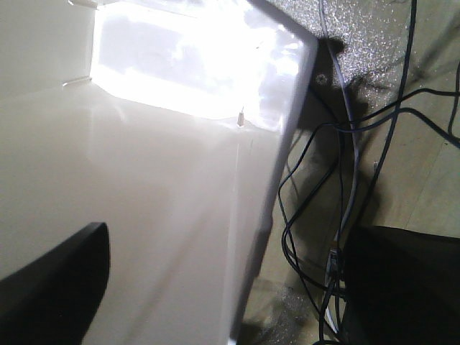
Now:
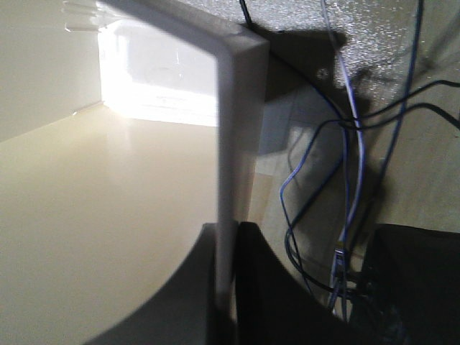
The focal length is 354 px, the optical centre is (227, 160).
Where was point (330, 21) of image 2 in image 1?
[328, 30]
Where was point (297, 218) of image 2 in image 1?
[294, 217]
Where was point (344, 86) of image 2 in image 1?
[340, 92]
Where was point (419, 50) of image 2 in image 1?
[411, 60]
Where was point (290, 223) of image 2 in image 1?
[288, 221]
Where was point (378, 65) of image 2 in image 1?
[372, 73]
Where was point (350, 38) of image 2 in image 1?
[346, 47]
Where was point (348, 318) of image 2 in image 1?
[341, 318]
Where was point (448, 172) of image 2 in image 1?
[439, 177]
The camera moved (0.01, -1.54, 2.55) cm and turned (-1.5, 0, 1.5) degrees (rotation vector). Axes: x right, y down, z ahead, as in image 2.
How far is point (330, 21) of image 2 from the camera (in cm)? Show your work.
In image 1: (328, 30)
Lens distortion: small
Without the rotation = (328, 30) rotated by (1.5, 0, -1.5) degrees = (325, 17)
Disparity in x = 325 - 330 = -5 px, too small to triangulate
Depth by eye ~ 50.1 cm
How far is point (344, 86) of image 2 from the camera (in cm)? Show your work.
In image 1: (340, 92)
Lens distortion: small
Without the rotation = (340, 92) rotated by (1.5, 0, -1.5) degrees = (339, 79)
Disparity in y = 79 - 86 = -7 px, too small to triangulate
Depth by eye ~ 53.2 cm
